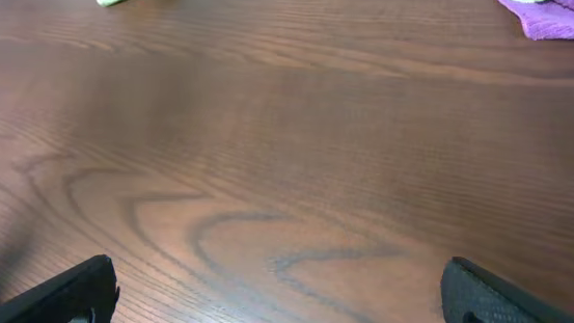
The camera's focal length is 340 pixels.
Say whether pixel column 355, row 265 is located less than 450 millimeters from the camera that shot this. yes
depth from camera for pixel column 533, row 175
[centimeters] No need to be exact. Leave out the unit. 28
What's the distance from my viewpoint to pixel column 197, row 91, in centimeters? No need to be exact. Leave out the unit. 43
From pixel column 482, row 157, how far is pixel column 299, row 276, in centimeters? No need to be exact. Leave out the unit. 19
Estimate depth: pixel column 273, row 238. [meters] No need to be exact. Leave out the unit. 0.32
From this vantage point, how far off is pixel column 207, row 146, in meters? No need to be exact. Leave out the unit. 0.38
